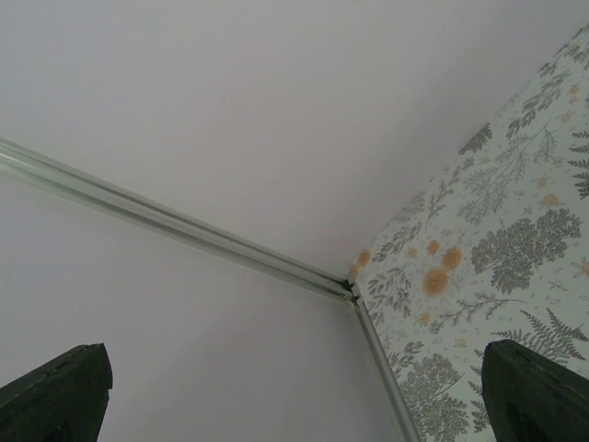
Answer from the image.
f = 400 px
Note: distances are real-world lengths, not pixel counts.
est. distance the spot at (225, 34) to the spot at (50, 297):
34.1 cm.
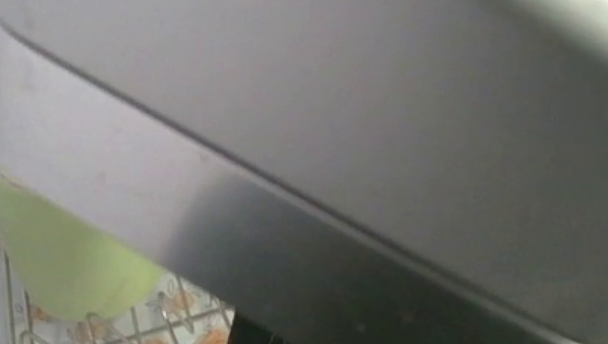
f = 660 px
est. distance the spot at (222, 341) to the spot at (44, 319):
11.1 cm.
